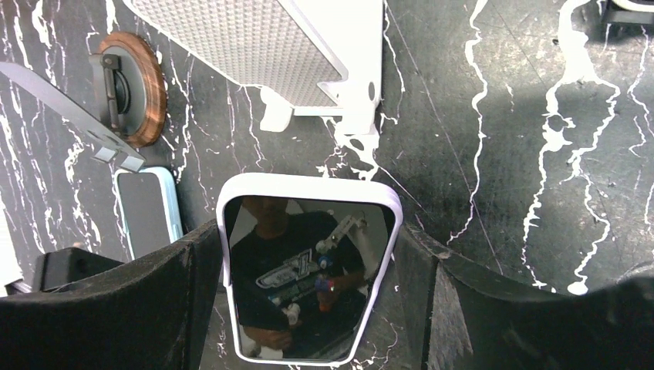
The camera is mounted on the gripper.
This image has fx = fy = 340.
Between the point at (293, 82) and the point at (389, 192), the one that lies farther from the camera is the point at (293, 82).
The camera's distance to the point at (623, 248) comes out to 14 centimetres.
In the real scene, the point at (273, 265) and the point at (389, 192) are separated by 6 centimetres, point to point.
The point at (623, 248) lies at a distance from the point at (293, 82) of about 16 centimetres.
